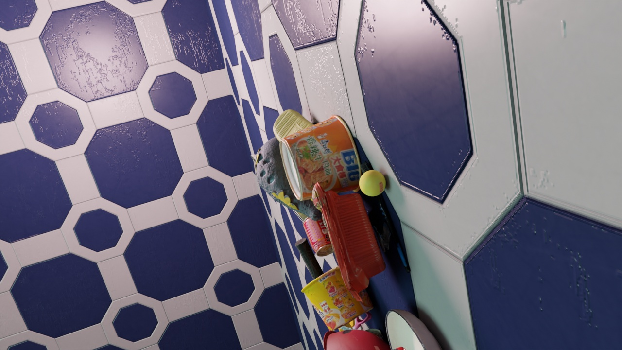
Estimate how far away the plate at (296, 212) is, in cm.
123.8
